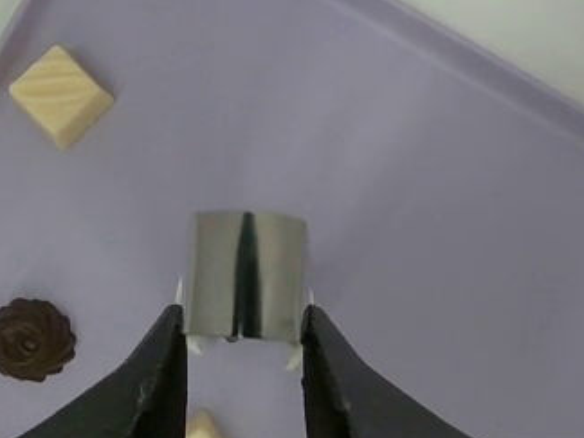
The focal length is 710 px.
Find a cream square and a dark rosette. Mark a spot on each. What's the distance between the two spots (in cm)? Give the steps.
Cream square: at (62, 96), depth ≈ 23.9 cm
Dark rosette: at (31, 339), depth ≈ 23.7 cm
Gap across the image ≈ 8.3 cm
Depth gap = 23.9 − 23.7 = 0.2 cm
Total distance = √(gap across the image² + depth gap²) = √(8.3² + 0.2²) = 8.3 cm
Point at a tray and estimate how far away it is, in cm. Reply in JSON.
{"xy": [492, 211], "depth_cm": 26.0}
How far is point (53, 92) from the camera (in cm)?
23.9
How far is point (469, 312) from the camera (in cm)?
25.8
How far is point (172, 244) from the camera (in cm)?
25.2
